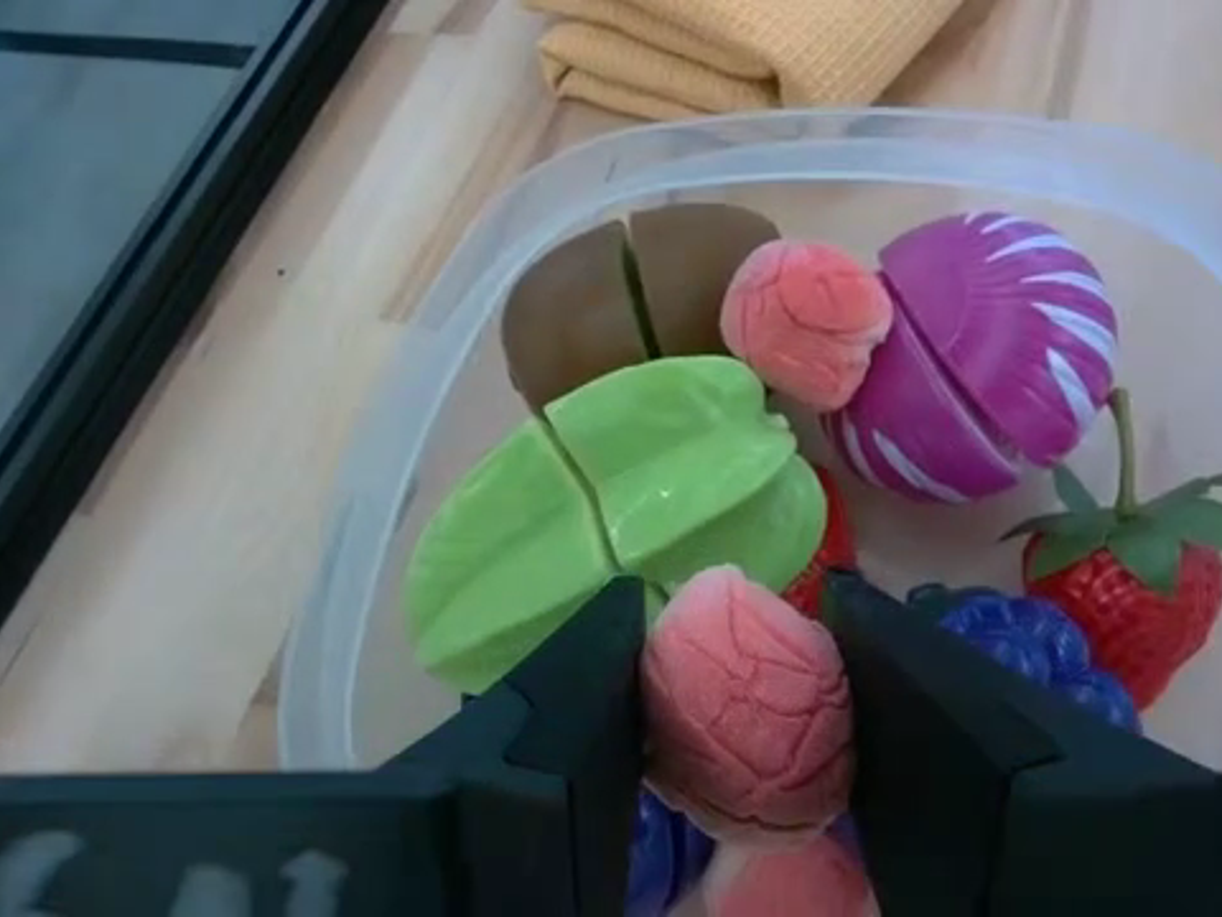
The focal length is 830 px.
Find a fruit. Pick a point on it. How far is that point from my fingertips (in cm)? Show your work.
Where the fingertips would meet: at (728, 612), depth ≈ 11.0 cm
Fruit: at (1121, 561), depth ≈ 14.2 cm
Ahead = object depth - fingertip depth = 14.2 - 11.0 = 3.2 cm
Right of the fingertips ≈ 7.1 cm
Down from the fingertips ≈ -0.3 cm
Straight-line distance = √(ahead² + right² + down²) = √(3.2² + 7.1² + (-0.3)²) = 7.8 cm
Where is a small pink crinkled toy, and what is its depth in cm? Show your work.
Location: (749, 704)
Opposite edges: (740, 570), (754, 842)
Apparent size = √((754 - 740)² + (842 - 570)²) = 272 px
True size ≈ 2.9 cm
Distance = focal length · true size / apparent size = 830 · 2.9 / 272 = 8.8 cm
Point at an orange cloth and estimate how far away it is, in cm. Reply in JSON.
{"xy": [658, 59], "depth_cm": 24.1}
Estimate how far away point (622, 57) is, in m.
0.25
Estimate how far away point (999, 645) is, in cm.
12.3
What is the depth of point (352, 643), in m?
0.21
